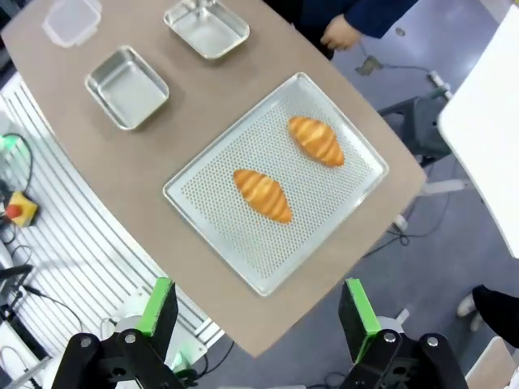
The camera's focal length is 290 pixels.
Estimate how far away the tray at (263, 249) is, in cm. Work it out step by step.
Physical size ≈ 30.7 cm
Edges: (229, 129), (328, 235)
Apparent size = √((328 − 229)² + (235 − 129)²) = 145 px
Distance = focal length × physical size ÷ apparent size = 290 × 30.7 ÷ 145 = 61.4 cm
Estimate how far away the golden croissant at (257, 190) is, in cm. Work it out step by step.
Physical size ≈ 13.1 cm
Edges: (234, 176), (290, 211)
Apparent size = √((290 − 234)² + (211 − 176)²) = 66 px
Distance = focal length × physical size ÷ apparent size = 290 × 13.1 ÷ 66 = 57.6 cm
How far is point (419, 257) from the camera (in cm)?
160.3
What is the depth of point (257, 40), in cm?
62.5
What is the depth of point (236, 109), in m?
0.61
